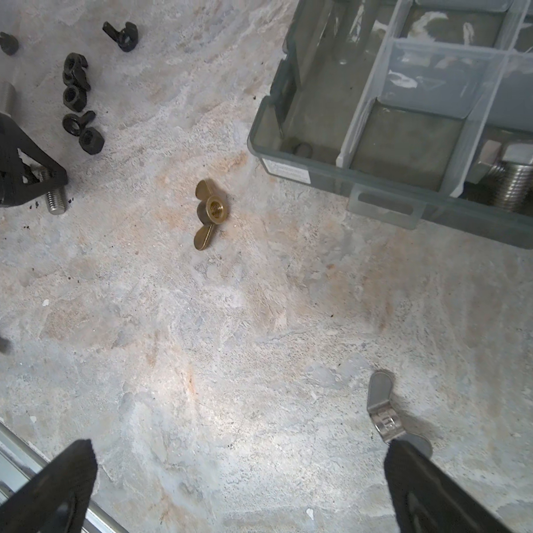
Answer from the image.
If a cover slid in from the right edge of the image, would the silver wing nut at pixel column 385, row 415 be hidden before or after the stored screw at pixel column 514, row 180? after
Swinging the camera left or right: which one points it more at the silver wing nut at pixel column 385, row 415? right
